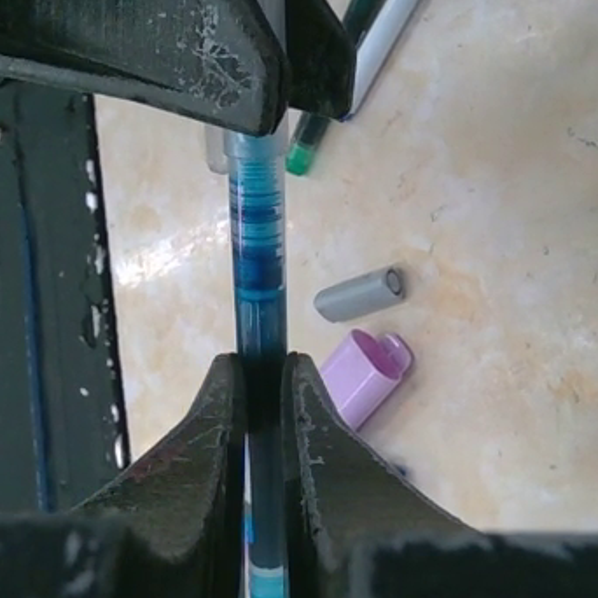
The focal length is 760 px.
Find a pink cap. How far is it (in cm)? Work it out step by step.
Position in the image: (364, 368)
Edge pixels: (338, 348), (388, 394)
Size in the image = sqrt((388 - 338)^2 + (394 - 348)^2) = 68 px
True size: about 2.2 cm
Depth = focal length * true size / size in the image = 760 * 2.2 / 68 = 24.6 cm
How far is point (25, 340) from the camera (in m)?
0.404
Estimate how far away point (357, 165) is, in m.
0.277
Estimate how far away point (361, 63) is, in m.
0.273
